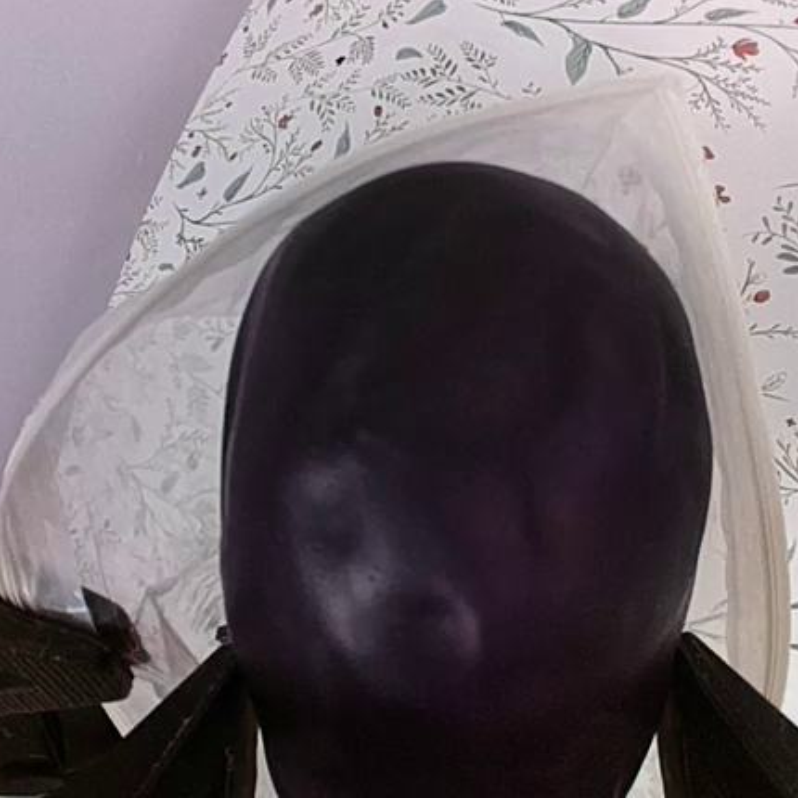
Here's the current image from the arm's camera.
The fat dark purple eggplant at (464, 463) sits 0.052 meters from the gripper's fingertips.
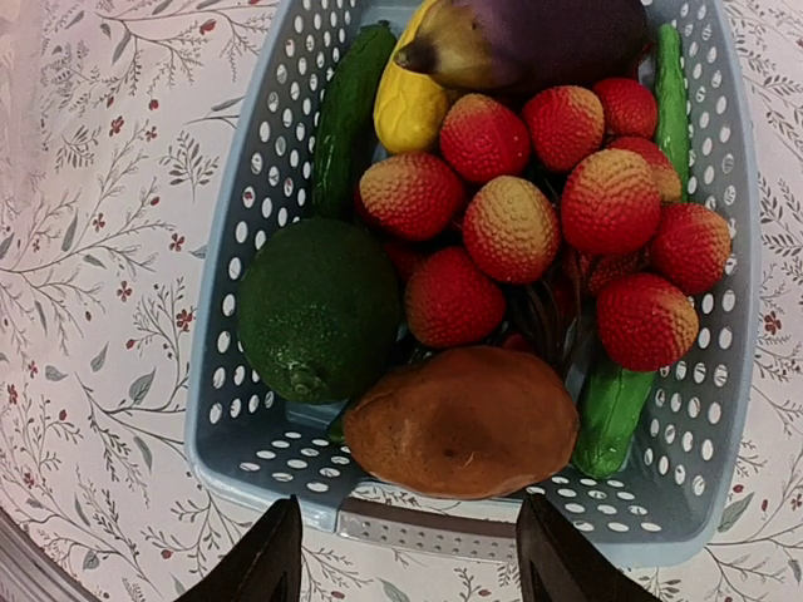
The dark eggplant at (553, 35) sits 0.176 meters from the gripper's fingertips.
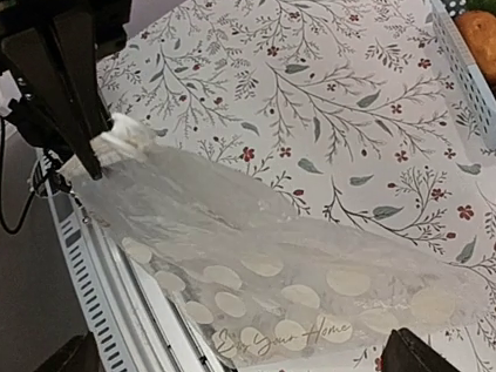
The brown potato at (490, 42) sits 0.402 meters from the gripper's fingertips.
